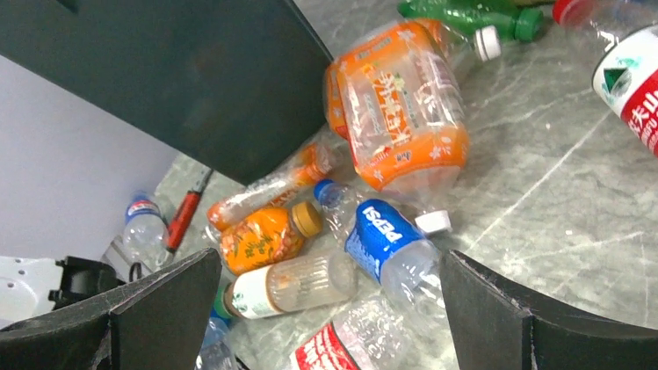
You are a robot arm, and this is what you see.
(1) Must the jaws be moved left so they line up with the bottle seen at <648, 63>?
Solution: no
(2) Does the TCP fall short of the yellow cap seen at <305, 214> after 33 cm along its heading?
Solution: no
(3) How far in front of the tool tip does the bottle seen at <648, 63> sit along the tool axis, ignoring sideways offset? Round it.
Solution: 16 cm
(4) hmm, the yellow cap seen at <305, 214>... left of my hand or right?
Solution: left
